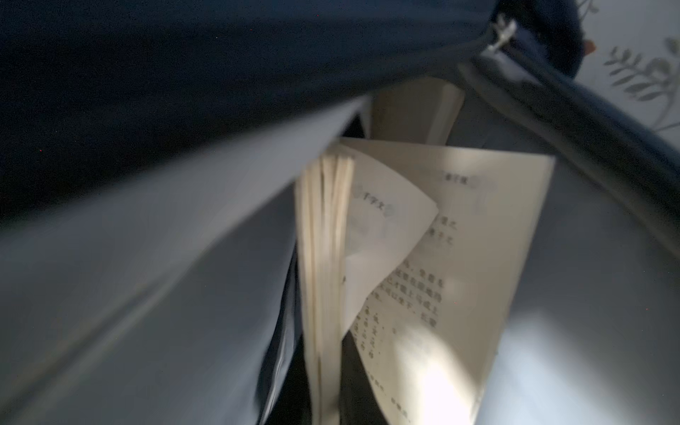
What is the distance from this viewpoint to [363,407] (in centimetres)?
5.9

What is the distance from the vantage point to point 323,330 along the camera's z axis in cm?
6.5

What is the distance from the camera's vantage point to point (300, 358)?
7.6 centimetres

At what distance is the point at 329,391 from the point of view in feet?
0.23

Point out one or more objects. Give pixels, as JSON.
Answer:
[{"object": "book", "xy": [459, 258]}]

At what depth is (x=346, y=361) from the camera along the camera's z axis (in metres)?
0.07
